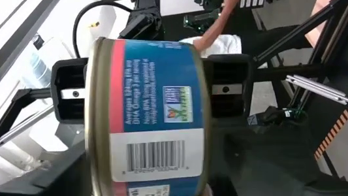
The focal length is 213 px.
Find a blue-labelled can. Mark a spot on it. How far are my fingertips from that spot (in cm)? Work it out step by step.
Where the fingertips would meet: pixel (167, 145), depth ~ 10.9 cm
Blue-labelled can: pixel (147, 117), depth ~ 9.2 cm
Ahead = object depth - fingertip depth = 9.2 - 10.9 = -1.7 cm
Right of the fingertips ~ -1.0 cm
Down from the fingertips ~ -1.5 cm
Total distance = sqrt(ahead**2 + right**2 + down**2) = sqrt((-1.7)**2 + (-1.0)**2 + (-1.5)**2) = 2.5 cm
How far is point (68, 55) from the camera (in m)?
2.874
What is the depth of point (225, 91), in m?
0.194
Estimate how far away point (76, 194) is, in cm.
7.6
